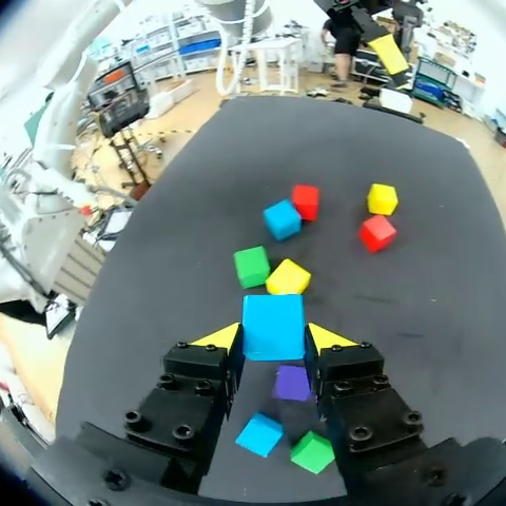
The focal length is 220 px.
Question: What gripper opening do I need for the green cube near column 252, row 266? [cm] Just the number.
Answer: 3.4

Question: Which one's nearer, the small solid blue cube near column 272, row 327 or the green cube near column 252, row 266?
Answer: small solid blue cube

Question: Say the depth of the loose yellow cube near column 288, row 277. [cm] Just the number.
Answer: 21.3

